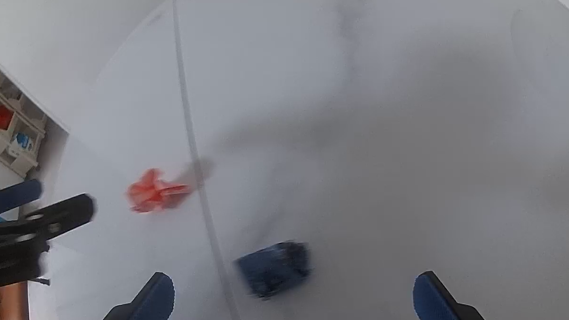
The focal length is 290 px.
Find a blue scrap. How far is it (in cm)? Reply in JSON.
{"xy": [276, 268], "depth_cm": 18.6}
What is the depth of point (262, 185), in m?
0.239
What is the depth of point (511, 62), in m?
0.241
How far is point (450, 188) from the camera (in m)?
0.202
